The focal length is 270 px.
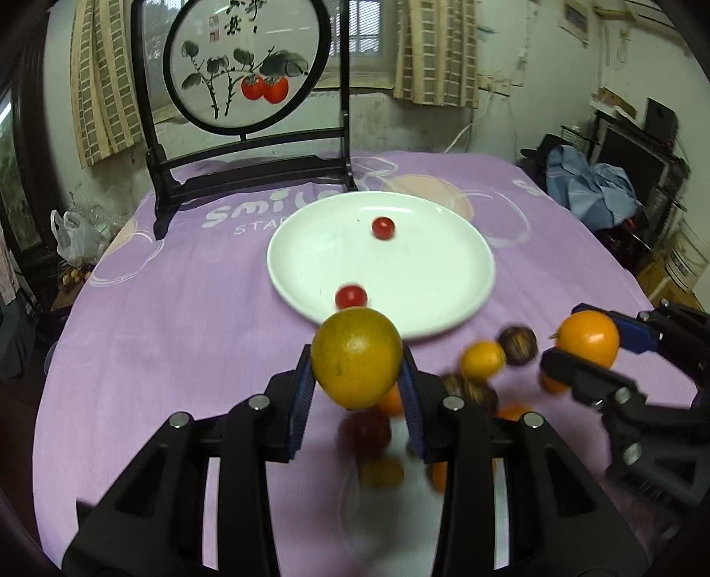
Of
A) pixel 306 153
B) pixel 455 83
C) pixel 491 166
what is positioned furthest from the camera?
pixel 306 153

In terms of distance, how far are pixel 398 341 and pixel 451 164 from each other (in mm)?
543

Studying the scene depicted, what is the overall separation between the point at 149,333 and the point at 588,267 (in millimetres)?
610

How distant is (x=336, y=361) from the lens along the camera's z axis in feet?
0.315

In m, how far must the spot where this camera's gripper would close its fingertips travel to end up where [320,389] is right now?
0.104

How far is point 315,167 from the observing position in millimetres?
444

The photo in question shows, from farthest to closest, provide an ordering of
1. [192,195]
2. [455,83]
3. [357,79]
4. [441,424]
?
[357,79], [455,83], [192,195], [441,424]

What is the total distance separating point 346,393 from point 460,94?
1.056 metres

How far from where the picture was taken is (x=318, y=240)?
13.71 inches

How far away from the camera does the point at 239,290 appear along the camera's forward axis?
0.952 ft

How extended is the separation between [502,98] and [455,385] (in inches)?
51.93

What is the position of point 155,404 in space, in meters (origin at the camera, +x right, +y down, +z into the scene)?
(-0.184, 0.113, 0.184)

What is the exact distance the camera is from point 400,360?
105mm

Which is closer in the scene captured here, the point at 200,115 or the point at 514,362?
the point at 514,362

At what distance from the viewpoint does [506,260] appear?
328 mm

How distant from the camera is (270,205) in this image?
41.4 cm

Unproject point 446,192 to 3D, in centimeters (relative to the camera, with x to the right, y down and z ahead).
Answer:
(15.9, -15.4, 43.7)

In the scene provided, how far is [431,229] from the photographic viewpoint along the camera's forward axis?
1.196 ft

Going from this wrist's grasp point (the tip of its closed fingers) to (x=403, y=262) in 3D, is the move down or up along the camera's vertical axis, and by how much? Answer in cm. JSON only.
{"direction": "up", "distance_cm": 5.7}

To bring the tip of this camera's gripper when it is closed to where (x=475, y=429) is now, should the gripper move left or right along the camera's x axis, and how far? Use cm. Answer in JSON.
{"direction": "right", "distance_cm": 3.4}

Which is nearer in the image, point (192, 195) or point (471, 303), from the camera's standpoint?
point (471, 303)

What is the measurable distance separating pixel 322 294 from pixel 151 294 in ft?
0.733

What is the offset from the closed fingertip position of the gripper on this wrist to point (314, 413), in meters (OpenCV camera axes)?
(-0.032, 0.070, 0.068)

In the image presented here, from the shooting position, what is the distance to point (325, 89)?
2.740 feet

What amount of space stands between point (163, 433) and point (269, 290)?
241 mm

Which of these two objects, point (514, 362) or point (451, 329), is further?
point (451, 329)

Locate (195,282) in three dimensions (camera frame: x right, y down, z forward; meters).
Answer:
(-0.196, 0.001, 0.295)
